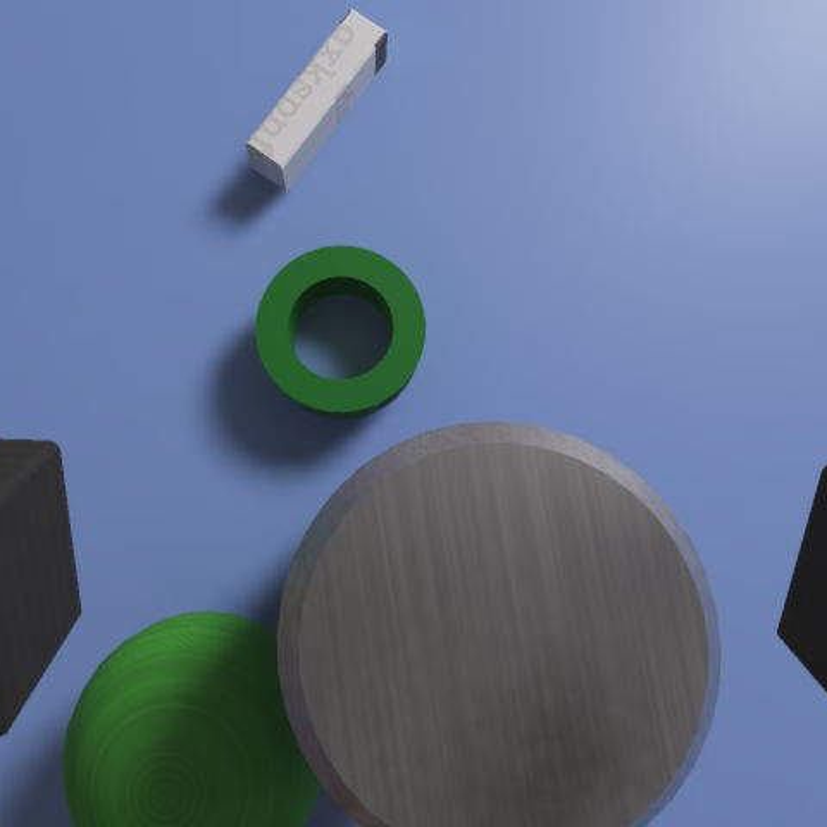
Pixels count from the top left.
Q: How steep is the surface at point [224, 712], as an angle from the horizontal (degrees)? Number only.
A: 36
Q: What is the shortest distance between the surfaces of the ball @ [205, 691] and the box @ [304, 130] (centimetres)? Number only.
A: 13
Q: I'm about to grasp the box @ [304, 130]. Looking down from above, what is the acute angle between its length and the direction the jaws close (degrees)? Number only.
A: 56
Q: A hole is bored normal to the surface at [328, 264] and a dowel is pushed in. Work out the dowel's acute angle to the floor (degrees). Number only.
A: 90
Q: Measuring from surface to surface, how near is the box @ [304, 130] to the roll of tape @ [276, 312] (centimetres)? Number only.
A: 3
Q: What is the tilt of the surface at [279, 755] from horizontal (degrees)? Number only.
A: 49
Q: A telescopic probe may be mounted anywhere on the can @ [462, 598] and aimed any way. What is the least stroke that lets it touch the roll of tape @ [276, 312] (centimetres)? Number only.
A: 2
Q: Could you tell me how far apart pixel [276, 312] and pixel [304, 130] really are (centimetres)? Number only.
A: 6
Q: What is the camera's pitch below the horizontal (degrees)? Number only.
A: 82
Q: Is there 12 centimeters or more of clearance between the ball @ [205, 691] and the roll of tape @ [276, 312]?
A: No
